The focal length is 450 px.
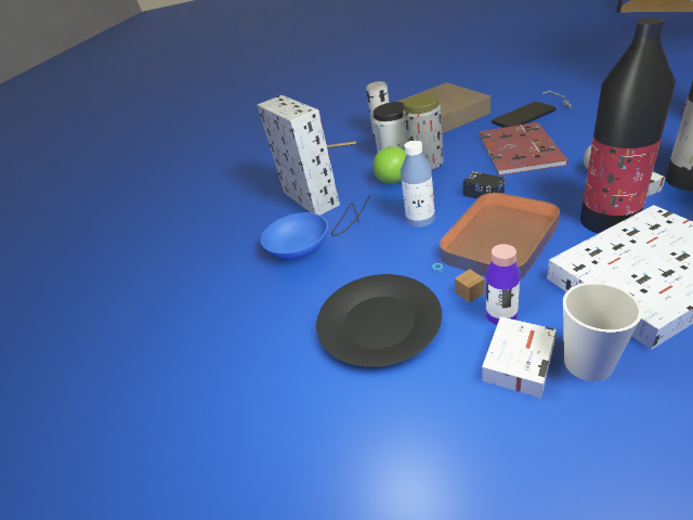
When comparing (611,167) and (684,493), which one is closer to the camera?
(684,493)

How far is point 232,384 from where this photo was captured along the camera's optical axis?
0.65 metres

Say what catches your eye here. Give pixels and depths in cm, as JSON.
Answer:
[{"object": "book", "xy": [521, 148], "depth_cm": 99.5}, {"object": "jar", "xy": [425, 126], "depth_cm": 94.6}, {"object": "bottle", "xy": [417, 186], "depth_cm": 80.4}]

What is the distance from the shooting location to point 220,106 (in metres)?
1.68

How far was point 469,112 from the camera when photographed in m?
1.16

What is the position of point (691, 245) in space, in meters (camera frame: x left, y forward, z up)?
(-0.485, 0.637, 0.021)

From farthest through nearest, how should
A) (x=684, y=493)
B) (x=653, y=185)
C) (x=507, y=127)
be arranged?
1. (x=507, y=127)
2. (x=653, y=185)
3. (x=684, y=493)

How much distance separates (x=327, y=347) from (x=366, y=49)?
164.8 centimetres

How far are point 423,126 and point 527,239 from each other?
0.34 meters

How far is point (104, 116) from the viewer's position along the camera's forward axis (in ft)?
6.13

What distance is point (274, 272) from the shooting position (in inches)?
32.70

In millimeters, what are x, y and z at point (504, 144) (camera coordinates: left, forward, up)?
(-357, 1025, 261)

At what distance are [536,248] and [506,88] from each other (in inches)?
30.85

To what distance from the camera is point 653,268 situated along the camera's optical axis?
61.7 cm

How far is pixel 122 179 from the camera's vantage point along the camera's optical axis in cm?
130.8

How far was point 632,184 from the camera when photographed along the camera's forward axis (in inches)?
26.74

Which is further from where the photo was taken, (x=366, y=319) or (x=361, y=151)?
(x=361, y=151)

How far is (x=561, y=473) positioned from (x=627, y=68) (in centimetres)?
51.8
